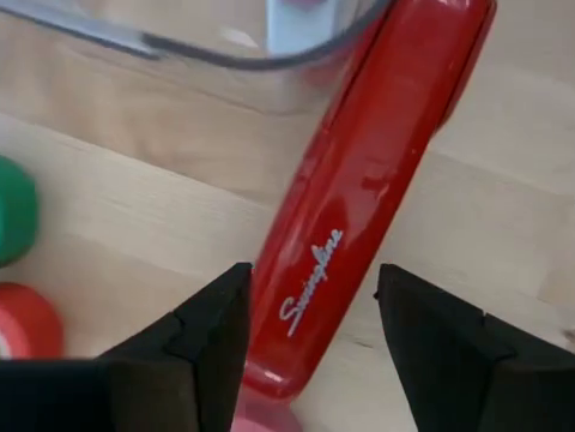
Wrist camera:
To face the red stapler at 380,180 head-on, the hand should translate 2.1cm right and 2.2cm up.
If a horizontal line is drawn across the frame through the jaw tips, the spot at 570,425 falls below it.
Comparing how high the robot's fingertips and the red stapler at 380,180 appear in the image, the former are lower.
